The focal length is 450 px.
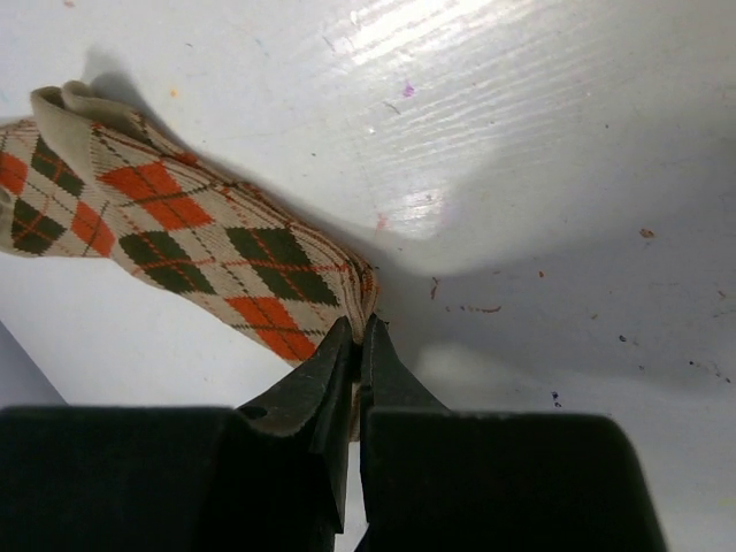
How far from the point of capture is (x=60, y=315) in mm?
390

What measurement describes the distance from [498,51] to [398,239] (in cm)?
6.2

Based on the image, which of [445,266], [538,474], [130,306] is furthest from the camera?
[130,306]

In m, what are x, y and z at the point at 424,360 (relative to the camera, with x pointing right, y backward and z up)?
(0.017, -0.166, -0.032)

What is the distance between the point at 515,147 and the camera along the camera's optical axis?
0.357ft

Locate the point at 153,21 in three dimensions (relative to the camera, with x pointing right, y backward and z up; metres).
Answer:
(-0.075, -0.150, 0.085)

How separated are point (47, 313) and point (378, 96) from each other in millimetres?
427

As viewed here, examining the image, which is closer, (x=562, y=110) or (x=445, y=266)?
(x=562, y=110)

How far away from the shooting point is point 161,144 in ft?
0.575

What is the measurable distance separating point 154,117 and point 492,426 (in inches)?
7.40

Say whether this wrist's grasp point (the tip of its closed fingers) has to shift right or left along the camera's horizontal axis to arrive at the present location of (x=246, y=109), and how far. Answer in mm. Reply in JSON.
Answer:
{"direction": "left", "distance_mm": 38}

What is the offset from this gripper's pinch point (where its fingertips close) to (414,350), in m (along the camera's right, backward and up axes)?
(0.019, -0.017, -0.010)

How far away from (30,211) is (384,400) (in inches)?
11.06

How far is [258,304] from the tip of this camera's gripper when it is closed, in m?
0.060

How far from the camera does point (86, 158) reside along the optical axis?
7.22 inches

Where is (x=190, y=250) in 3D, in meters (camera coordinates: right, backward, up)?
(-0.081, -0.194, 0.010)

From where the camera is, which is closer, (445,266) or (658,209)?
(658,209)

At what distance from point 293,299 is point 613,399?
11.4cm

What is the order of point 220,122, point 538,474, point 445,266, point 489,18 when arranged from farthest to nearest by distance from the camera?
1. point 220,122
2. point 445,266
3. point 489,18
4. point 538,474

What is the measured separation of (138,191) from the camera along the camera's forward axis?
0.189m

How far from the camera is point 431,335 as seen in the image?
157mm

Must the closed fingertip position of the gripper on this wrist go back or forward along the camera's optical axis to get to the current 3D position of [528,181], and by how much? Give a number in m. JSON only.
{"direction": "back", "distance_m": 0.038}

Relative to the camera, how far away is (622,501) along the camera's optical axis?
0.097 ft

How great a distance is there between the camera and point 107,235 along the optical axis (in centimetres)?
23.0

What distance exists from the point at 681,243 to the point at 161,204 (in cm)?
18.2

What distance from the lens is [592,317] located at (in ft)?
0.397

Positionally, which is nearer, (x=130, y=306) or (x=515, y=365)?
(x=515, y=365)
